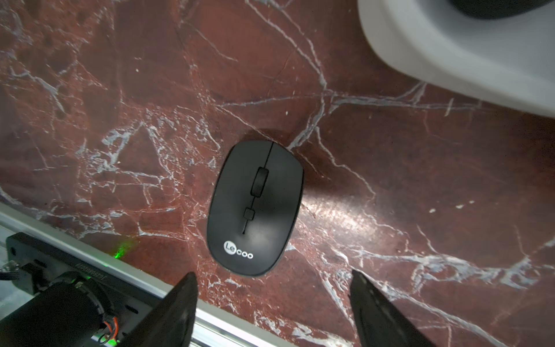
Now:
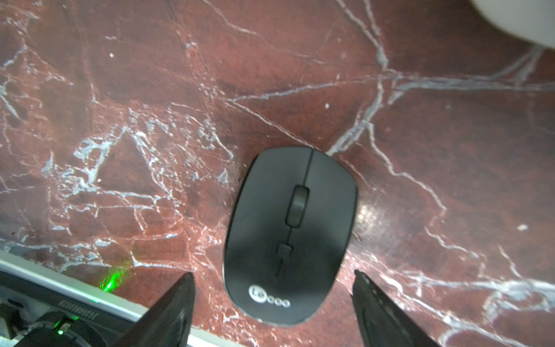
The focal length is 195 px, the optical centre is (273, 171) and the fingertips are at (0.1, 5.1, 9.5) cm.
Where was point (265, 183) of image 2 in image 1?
[238, 165]
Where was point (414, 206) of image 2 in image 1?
[352, 191]
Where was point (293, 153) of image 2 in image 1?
[258, 144]
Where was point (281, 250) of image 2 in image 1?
[247, 213]
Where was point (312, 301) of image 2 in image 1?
[270, 255]
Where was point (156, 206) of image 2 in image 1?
[161, 185]
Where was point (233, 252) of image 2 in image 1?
[214, 216]
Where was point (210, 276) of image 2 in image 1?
[199, 245]
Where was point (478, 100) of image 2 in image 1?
[390, 113]
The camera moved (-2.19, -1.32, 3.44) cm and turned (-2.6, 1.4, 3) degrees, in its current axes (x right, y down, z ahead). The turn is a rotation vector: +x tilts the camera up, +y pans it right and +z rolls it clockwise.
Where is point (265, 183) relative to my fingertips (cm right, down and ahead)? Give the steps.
In image 1: (238, 165)
Lens distortion: small
Corrected for the turn = (238, 165) rotated by (2.6, -1.4, -3) degrees = (232, 158)
Disparity in x = 232 - 265 = -33 px
Pixels from centre = 232 - 273 = -41 px
Depth = (focal length * move right - pixels from centre * move ahead) / disparity = (195 * (-2.19) - (-41) * 3.44) / (-33) = (-427.05 - (-141.04)) / (-33) = -286.01 / (-33) = 8.7 cm
Right of the camera = (x - centre x) * depth / focal length = (265 - 273) * 8.7 / 195 = -0.4 cm
Down from the camera = (y - centre y) * depth / focal length = (183 - 171) * 8.7 / 195 = 0.5 cm
Offset = (right, down, depth) - fingertips = (-0.4, 0.5, 8.7) - (0.1, 5.1, 9.5) = (-0.5, -4.6, -0.8) cm
Would closing now pinch that exact spot? no
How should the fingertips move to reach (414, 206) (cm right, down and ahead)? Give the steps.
In image 1: (352, 191)
Lens distortion: small
Corrected for the turn = (352, 191) rotated by (2.6, -1.4, -3) degrees = (347, 178)
Disparity in x = 347 - 414 = -67 px
Pixels from centre = 347 - 273 = 74 px
Depth = (focal length * move right - pixels from centre * move ahead) / disparity = (195 * (-2.19) - 74 * 3.44) / (-67) = (-427.05 - 254.56) / (-67) = -681.61 / (-67) = 10.2 cm
Right of the camera = (x - centre x) * depth / focal length = (414 - 273) * 10.2 / 195 = 7.4 cm
Down from the camera = (y - centre y) * depth / focal length = (206 - 171) * 10.2 / 195 = 1.8 cm
Offset = (right, down, depth) - fingertips = (7.4, 1.8, 10.2) - (0.1, 5.1, 9.5) = (7.3, -3.3, 0.7) cm
Would closing now pinch that exact spot? no
